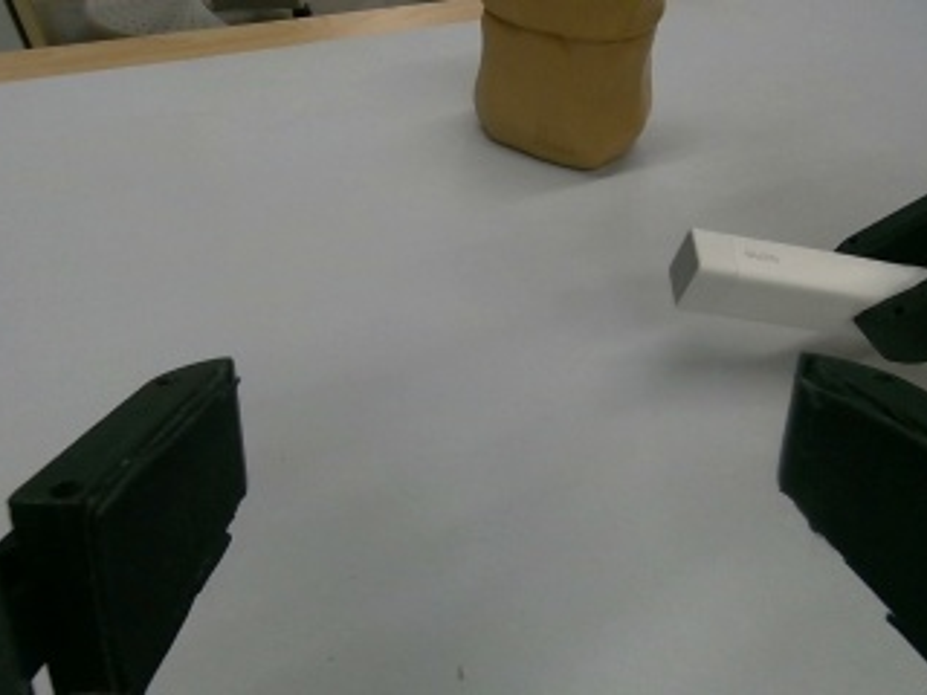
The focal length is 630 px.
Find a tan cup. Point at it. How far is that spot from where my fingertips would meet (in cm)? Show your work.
Where the fingertips would meet: at (497, 389), depth ~ 11.4 cm
Tan cup: at (569, 73), depth ~ 26.6 cm
Forward = object depth - fingertip depth = 26.6 - 11.4 = 15.2 cm
Right of the fingertips ~ 4.4 cm
Down from the fingertips ~ -12.4 cm
Total distance = sqrt(forward**2 + right**2 + down**2) = sqrt(15.2**2 + 4.4**2 + (-12.4)**2) = 20.1 cm
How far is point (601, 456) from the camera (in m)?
0.19
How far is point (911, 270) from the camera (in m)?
0.20
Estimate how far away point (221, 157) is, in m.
0.29
